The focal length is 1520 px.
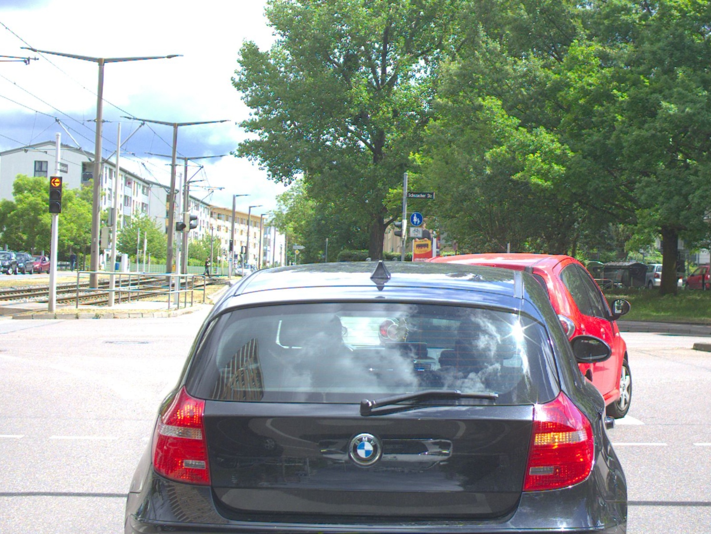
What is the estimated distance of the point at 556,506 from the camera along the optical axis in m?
4.70

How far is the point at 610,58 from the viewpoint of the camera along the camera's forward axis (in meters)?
47.5

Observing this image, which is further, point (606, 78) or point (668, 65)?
point (606, 78)

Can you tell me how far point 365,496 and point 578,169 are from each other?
39.4m

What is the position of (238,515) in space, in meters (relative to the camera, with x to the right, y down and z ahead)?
(-0.36, 0.75, 4.68)

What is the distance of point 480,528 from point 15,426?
8.45 metres

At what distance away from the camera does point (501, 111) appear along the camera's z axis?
44.8 metres

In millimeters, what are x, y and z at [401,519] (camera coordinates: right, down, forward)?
(139, 757, 4602)

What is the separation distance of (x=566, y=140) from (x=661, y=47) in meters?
3.92

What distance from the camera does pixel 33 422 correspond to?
12431 mm

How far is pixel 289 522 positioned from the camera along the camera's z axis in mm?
4702

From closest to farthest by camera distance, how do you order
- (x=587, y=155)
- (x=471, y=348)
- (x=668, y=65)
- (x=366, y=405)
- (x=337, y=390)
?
(x=366, y=405)
(x=337, y=390)
(x=471, y=348)
(x=668, y=65)
(x=587, y=155)

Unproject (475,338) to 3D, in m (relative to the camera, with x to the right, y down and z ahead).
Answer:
(0.39, 0.23, 4.97)

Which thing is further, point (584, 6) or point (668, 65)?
point (584, 6)

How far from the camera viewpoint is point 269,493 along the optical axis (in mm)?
4838

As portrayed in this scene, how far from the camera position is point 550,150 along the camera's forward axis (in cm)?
4476

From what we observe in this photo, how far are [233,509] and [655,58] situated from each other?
138ft

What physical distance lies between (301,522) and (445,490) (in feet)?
1.53

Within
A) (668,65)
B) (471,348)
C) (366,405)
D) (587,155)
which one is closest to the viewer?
(366,405)

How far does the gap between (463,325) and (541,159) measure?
39.9 m

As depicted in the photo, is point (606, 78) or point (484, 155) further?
point (484, 155)

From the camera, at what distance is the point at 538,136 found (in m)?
44.7

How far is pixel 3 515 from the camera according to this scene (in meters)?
8.46
